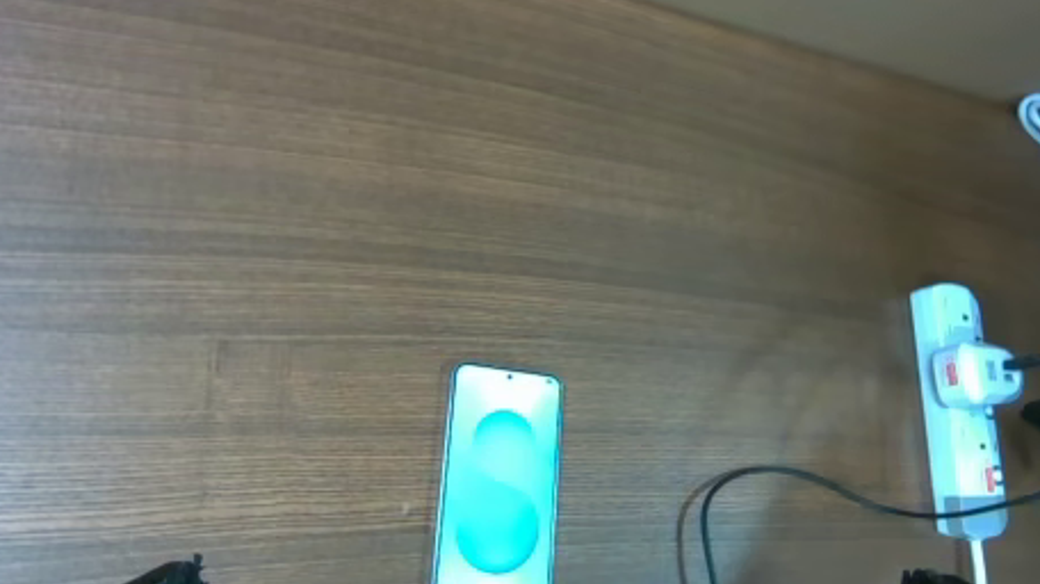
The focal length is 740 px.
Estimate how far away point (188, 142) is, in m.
0.41
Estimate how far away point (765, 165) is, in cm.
59.2
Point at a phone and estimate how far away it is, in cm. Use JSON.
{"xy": [505, 411], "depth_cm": 44.8}
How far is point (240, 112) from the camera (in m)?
0.43
